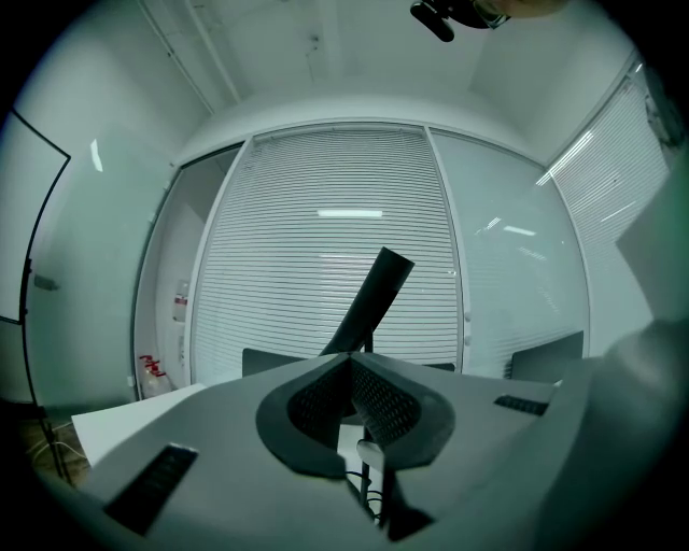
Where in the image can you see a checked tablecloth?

There isn't a checked tablecloth in this view.

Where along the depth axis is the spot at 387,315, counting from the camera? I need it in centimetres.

Around 58.5 centimetres

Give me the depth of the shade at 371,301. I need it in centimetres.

Around 18.8 centimetres

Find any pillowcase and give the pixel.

I don't see any pillowcase in this image.

